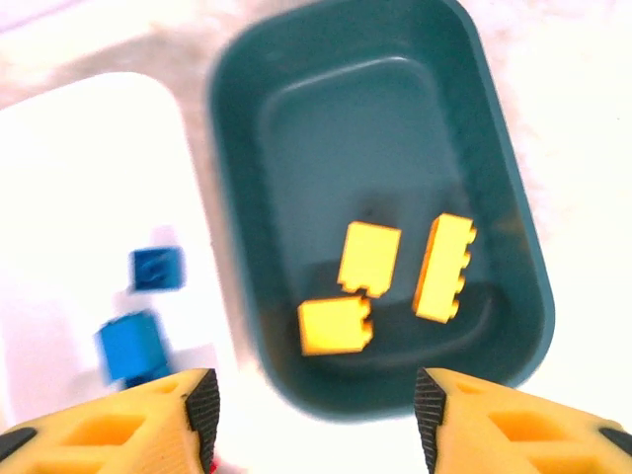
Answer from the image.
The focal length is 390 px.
Query: In the wrist camera image, does the yellow brick at x=367, y=264 need to be moved right or left to be at the blue brick at x=156, y=267?
Result: left
Query: Must the dark teal bin at x=356, y=109 travel right to line up horizontally with the gripper, which stays where it is? (Y/N)
Result: N
Query: Looking at the frame, which way is the dark teal bin at x=356, y=109 from the yellow brick at x=367, y=264, up or down?
Result: up
Query: Up or down: where is the blue brick at x=156, y=267 in the image relative to the dark teal bin at x=356, y=109?
Result: down
